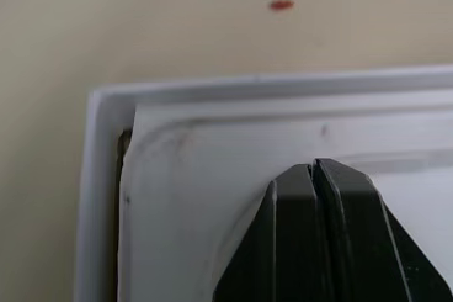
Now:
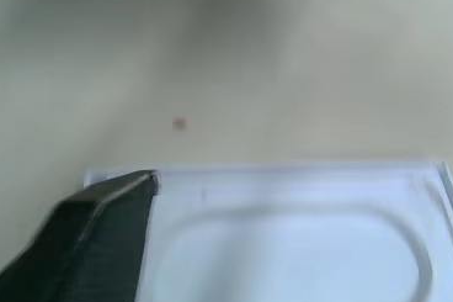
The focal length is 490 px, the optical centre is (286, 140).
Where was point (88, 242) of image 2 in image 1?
on the gripper
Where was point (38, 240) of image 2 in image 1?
on the gripper
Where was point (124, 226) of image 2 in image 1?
on the gripper
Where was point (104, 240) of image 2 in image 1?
on the gripper
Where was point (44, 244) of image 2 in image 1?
on the gripper
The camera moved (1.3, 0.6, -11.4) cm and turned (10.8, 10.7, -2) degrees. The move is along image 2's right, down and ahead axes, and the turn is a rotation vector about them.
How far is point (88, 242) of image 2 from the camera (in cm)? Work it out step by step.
Match in image 1: it moves with the camera, so can't triangulate
Depth by eye ≈ 6.6 cm
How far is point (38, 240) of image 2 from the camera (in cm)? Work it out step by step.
Match in image 1: it moves with the camera, so can't triangulate
Depth by eye ≈ 6.6 cm
